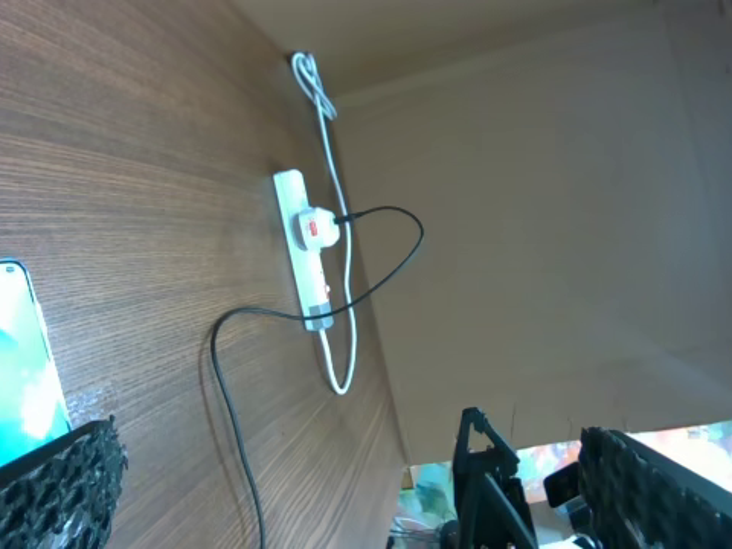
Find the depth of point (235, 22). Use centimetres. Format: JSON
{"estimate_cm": 59.7}
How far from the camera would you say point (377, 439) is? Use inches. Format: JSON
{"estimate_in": 32.3}
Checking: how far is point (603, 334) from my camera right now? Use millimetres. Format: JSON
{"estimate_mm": 918}
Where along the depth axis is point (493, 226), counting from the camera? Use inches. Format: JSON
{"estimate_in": 36.6}
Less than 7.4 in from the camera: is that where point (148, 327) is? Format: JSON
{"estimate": false}
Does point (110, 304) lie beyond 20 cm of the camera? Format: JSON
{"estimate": true}
